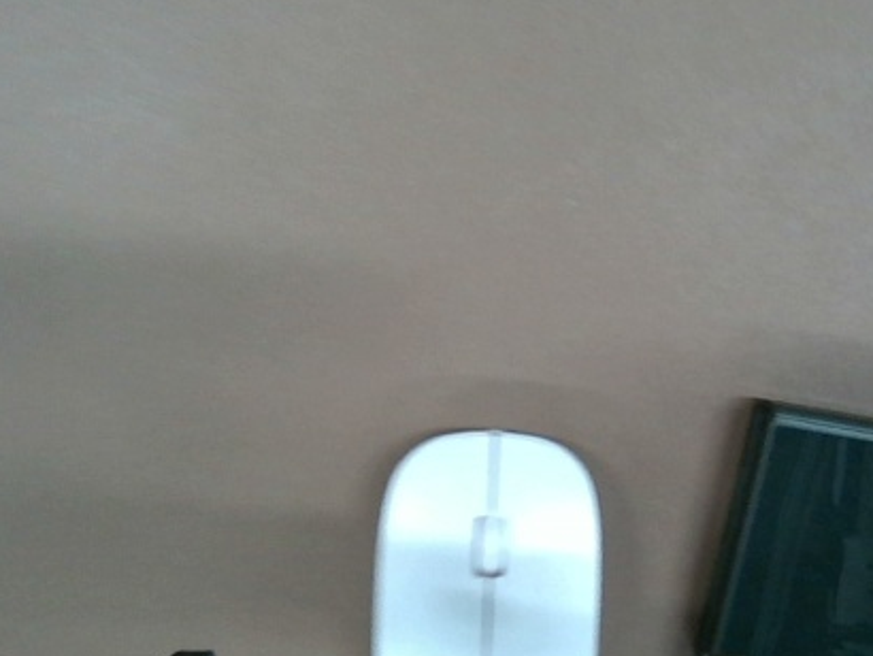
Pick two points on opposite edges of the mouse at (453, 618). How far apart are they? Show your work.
Actual size ≈ 5.7 cm
Edge pixels: (373, 616), (598, 624)
Size in pixels = √((598 − 373)² + (624 − 616)²) = 225 px
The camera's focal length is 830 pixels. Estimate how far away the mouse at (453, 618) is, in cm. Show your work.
Distance from the camera = focal length × actual size / size in pixels = 830 × 5.7 / 225 = 21.0 cm
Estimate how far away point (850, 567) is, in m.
0.21
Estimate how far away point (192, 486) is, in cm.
22.2
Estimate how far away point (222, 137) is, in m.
0.20
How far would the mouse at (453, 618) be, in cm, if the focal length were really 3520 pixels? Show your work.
Distance from the camera = focal length × actual size / size in pixels = 3520 × 5.7 / 225 = 89.2 cm
